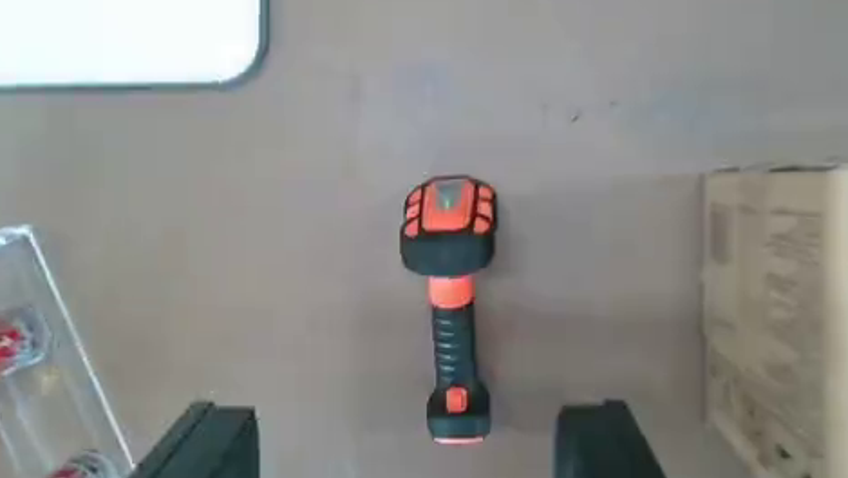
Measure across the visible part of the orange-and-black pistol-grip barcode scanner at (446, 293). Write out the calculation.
Real size ≈ 20.3 cm
Edges: (441, 442), (451, 176)
Size in the image = √((451 − 441)² + (442 − 176)²) = 266 px
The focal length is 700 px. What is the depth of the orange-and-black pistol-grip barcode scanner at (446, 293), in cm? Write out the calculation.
Depth = focal length × real size ÷ size in the image = 700 × 20.3 ÷ 266 = 53.4 cm
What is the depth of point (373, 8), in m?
0.582
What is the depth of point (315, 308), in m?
0.593
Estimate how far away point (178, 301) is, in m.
0.602
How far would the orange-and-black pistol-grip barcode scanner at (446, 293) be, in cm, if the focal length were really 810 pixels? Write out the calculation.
Depth = focal length × real size ÷ size in the image = 810 × 20.3 ÷ 266 = 61.8 cm
